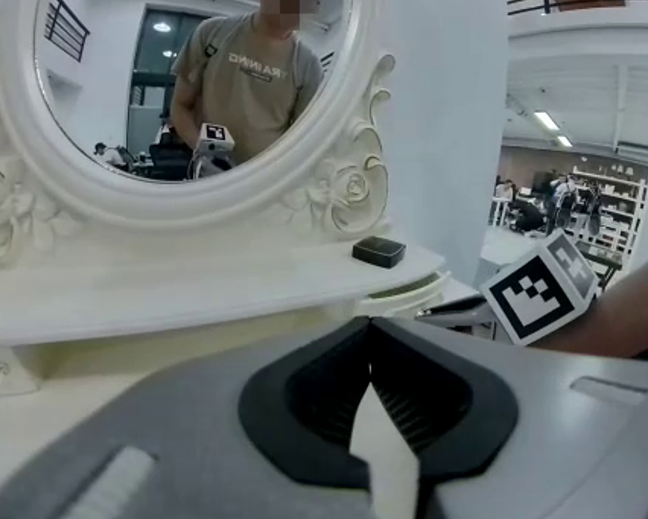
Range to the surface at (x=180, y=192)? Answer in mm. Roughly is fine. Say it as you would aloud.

two hundred forty-eight millimetres

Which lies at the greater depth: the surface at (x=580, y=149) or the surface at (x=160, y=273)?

the surface at (x=580, y=149)

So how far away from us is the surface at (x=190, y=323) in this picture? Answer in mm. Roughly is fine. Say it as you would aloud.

two hundred five millimetres

